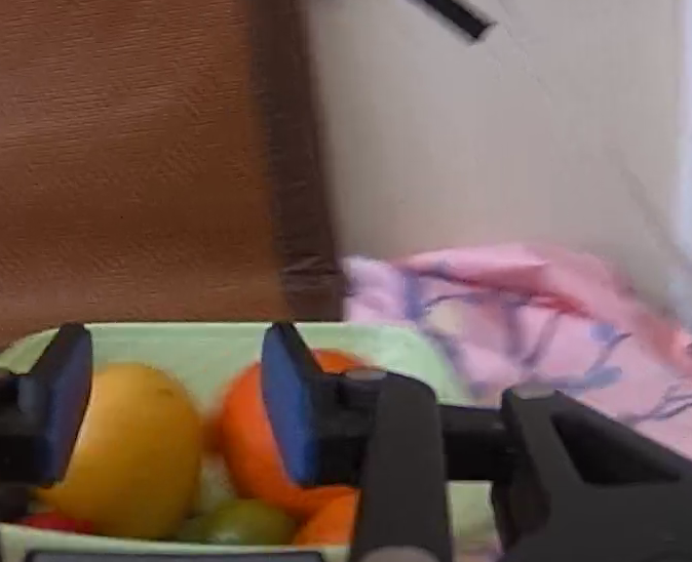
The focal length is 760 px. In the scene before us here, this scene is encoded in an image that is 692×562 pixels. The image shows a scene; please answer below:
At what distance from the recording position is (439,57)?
45.5 centimetres

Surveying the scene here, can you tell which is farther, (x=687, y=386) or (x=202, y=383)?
(x=687, y=386)

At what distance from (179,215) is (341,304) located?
0.107 metres

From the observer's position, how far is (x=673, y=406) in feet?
1.143

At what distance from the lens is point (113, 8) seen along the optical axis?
398 millimetres

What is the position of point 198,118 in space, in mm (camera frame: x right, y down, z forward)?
(-83, -92, 420)

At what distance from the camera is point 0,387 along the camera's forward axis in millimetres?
95

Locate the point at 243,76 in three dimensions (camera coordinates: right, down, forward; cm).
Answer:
(-5.6, -11.5, 41.7)

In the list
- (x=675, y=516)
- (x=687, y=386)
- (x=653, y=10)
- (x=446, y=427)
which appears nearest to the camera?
(x=675, y=516)

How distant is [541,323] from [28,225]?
31.2 centimetres

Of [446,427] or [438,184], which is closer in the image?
[446,427]

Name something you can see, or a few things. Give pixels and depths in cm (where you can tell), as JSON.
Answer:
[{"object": "large orange", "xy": [263, 441]}, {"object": "yellow fruit", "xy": [135, 446], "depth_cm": 22.4}]

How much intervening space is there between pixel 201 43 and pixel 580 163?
25.6 centimetres

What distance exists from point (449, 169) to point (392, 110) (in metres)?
0.052

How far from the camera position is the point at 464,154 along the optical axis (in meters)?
0.474

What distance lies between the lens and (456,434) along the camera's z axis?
96 mm

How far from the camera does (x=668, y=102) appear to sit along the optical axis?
485 mm

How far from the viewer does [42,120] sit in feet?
1.347
